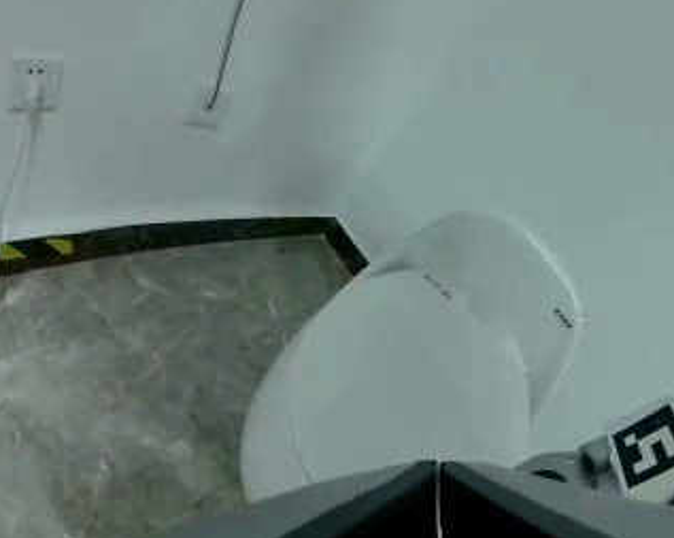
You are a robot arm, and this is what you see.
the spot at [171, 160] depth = 0.750 m
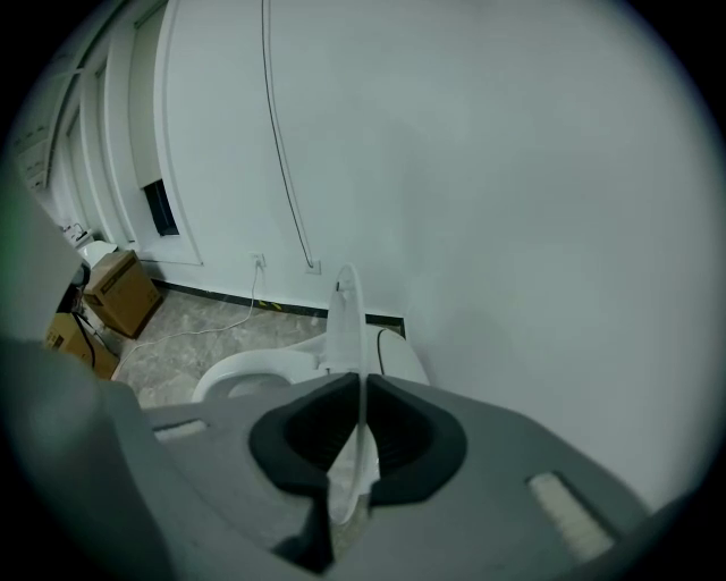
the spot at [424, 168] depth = 0.597 m
